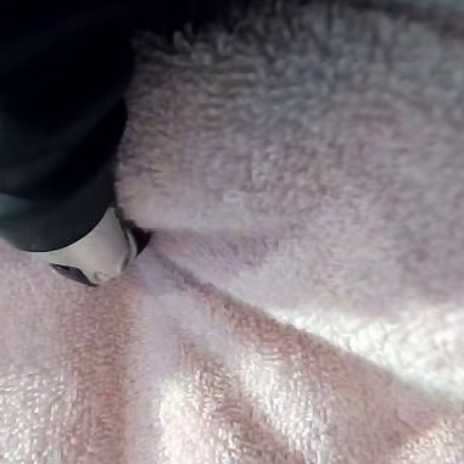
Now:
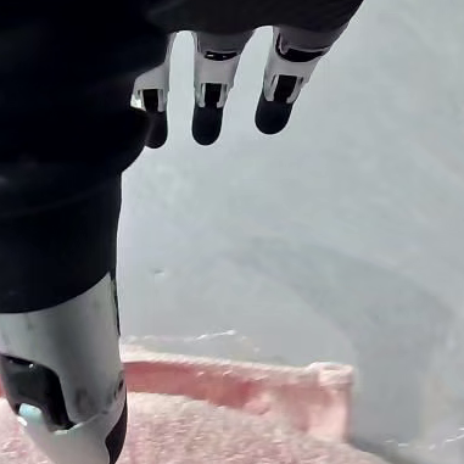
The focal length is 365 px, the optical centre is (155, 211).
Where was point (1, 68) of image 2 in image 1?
on the gripper
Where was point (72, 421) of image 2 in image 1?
on the gripper
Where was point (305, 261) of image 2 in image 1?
hidden
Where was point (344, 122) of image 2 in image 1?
out of view
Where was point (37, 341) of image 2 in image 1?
moved
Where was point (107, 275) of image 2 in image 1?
on the gripper
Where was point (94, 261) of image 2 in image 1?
on the gripper
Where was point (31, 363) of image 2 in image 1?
on the gripper
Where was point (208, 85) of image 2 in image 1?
moved
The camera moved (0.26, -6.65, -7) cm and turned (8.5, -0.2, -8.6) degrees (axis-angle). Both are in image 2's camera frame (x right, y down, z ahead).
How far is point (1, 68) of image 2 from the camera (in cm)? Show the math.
In image 1: it moves with the camera, so can't triangulate
Depth ≈ 4.4 cm
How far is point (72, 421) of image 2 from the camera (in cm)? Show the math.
In image 1: it moves with the camera, so can't triangulate
Depth ≈ 7.8 cm
